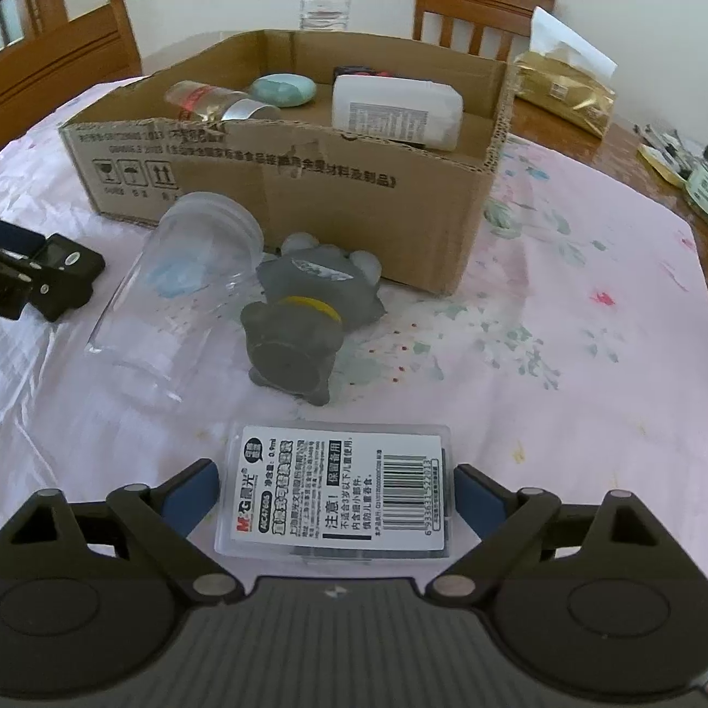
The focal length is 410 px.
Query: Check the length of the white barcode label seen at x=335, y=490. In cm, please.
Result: about 7.7 centimetres
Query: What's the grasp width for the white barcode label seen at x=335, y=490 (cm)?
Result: about 4.3 centimetres
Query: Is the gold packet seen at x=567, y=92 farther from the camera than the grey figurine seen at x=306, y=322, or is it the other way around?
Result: the gold packet
